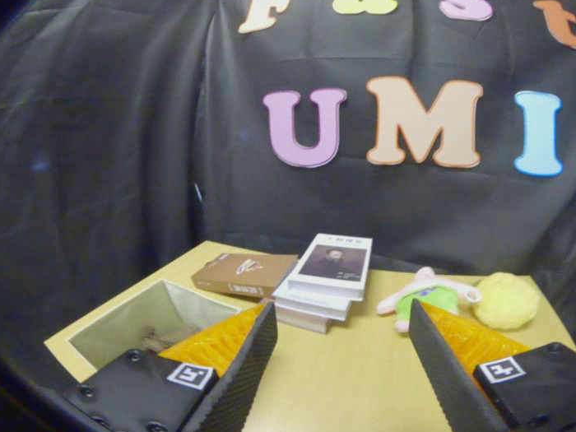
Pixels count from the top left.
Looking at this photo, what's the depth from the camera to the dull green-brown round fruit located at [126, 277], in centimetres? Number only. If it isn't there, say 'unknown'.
unknown
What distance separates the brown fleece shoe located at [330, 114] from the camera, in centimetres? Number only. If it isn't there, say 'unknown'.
unknown
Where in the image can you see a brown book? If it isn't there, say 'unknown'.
[244, 275]
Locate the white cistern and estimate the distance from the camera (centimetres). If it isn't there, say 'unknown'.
unknown
